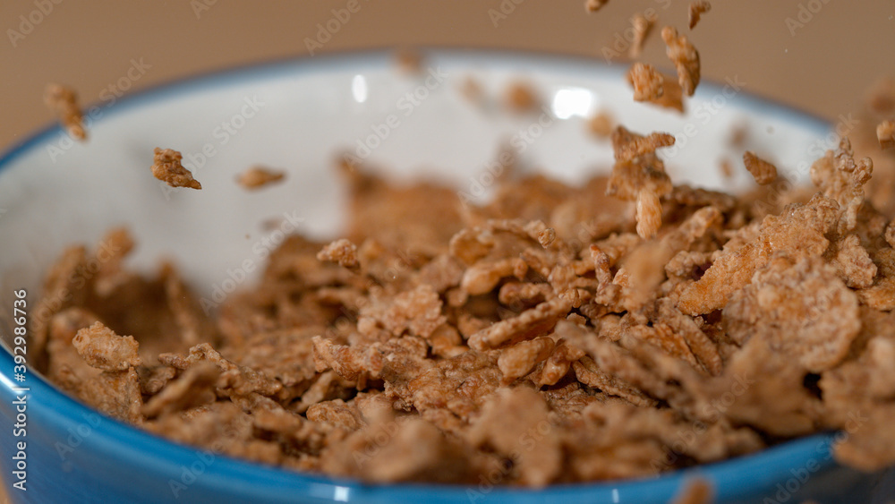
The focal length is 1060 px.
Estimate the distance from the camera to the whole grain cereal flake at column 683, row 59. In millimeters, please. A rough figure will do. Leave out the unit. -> 197
